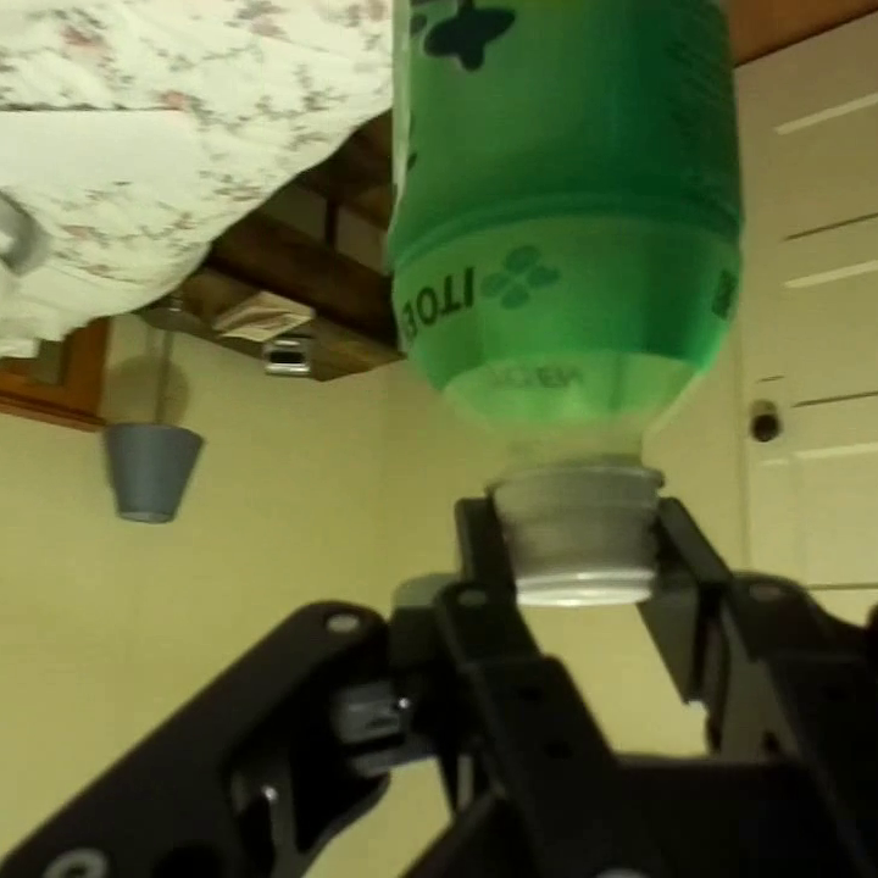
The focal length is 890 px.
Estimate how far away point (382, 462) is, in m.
2.701
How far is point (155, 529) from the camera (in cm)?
209.0
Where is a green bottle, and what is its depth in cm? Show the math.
Position in the image: (566, 243)
Edges: (393, 302), (735, 302)
Size in pixels = 735 - 393 = 342 px
Real size ≈ 5.8 cm
Depth = focal length · real size / size in pixels = 890 · 5.8 / 342 = 15.1 cm
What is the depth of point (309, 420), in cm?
249.8
